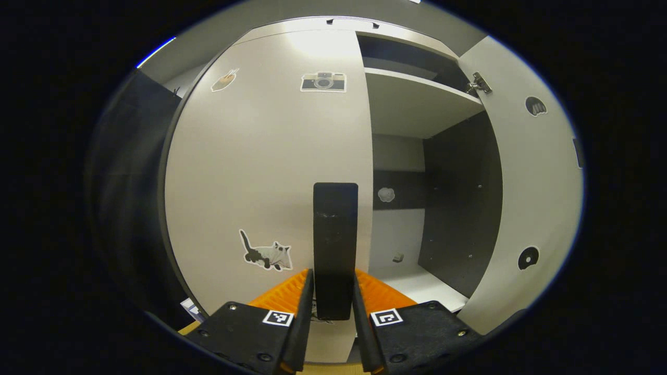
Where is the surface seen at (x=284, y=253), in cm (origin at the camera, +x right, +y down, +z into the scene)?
(-4.8, 7.2, 15.1)

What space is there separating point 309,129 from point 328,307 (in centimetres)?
19.2

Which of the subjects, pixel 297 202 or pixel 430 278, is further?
pixel 430 278

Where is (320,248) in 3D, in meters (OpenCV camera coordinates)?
(-0.009, 0.051, 0.119)

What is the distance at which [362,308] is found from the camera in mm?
73

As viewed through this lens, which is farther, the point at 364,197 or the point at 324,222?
the point at 364,197

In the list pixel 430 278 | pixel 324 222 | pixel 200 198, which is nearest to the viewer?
pixel 324 222

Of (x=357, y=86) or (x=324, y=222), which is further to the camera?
(x=357, y=86)

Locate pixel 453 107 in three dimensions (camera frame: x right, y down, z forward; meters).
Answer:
(0.227, -0.177, 0.214)

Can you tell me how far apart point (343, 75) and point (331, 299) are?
0.267 meters

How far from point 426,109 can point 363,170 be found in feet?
0.795

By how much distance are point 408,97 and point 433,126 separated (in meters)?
0.167

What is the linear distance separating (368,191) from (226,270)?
0.194 meters

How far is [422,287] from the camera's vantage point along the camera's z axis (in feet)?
0.998

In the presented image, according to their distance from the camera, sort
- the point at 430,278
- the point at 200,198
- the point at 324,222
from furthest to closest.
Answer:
the point at 430,278 > the point at 200,198 > the point at 324,222

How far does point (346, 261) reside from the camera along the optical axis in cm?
12.0

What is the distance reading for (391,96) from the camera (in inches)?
8.88

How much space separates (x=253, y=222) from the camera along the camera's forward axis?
15.0 cm

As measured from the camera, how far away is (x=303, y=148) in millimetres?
151

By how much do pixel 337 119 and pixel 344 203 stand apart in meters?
0.097

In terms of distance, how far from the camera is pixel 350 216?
11.9 cm

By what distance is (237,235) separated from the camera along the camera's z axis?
0.149 m

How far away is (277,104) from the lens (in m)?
0.151
